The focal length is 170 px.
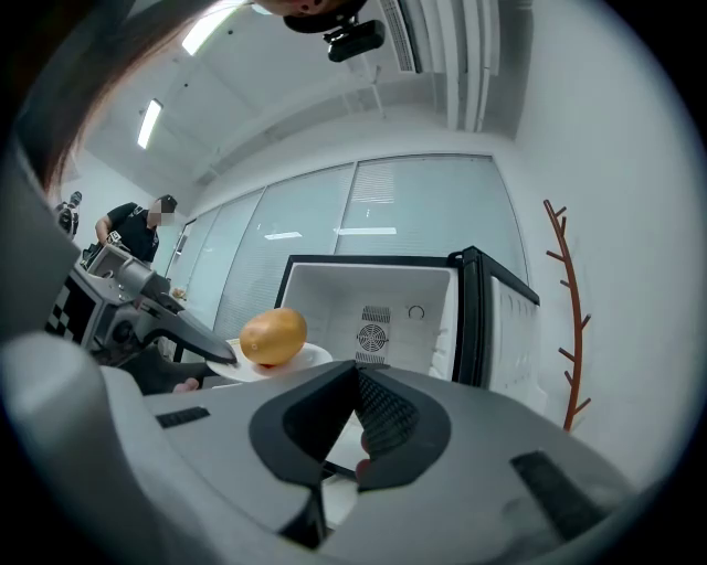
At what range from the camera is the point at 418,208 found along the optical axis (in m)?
0.908

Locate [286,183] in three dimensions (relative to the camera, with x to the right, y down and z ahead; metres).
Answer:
(-0.677, -0.971, 1.473)

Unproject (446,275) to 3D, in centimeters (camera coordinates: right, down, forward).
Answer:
(17.5, -0.9, 29.0)

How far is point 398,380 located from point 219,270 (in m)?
1.935

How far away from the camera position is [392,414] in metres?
0.066

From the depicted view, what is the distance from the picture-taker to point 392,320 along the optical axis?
0.477m

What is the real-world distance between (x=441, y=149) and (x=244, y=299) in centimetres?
189.7

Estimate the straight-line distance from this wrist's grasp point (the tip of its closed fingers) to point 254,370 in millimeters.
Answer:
102

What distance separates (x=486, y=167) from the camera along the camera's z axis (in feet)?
2.743

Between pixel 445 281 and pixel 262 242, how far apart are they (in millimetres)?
1405

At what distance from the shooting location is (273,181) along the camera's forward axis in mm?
1574

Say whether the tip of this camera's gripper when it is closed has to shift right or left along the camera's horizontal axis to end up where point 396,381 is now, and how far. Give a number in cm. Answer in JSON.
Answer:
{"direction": "right", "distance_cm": 2.9}

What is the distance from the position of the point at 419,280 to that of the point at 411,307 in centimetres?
15.4

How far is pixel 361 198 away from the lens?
1.075m

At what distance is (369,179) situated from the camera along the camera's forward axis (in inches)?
43.86

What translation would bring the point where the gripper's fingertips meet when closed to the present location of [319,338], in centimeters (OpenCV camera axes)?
(-10.3, 13.4, 40.6)

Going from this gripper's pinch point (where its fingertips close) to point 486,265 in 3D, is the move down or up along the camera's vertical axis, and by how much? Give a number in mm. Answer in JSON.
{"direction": "up", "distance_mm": 77}

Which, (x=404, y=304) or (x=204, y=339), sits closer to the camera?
(x=204, y=339)

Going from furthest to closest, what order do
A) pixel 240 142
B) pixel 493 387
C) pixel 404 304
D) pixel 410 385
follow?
pixel 240 142
pixel 404 304
pixel 493 387
pixel 410 385

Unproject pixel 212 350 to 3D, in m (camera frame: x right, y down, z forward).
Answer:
(-0.127, 0.063, 0.117)

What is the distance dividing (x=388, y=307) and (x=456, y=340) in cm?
25.8

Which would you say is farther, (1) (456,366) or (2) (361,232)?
(2) (361,232)

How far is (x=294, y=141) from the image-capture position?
1.823 meters

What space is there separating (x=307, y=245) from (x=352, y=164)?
805 millimetres

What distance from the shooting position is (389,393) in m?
0.070

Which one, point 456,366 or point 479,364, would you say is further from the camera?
point 456,366

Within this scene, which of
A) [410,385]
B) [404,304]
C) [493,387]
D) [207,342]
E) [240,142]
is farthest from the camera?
[240,142]
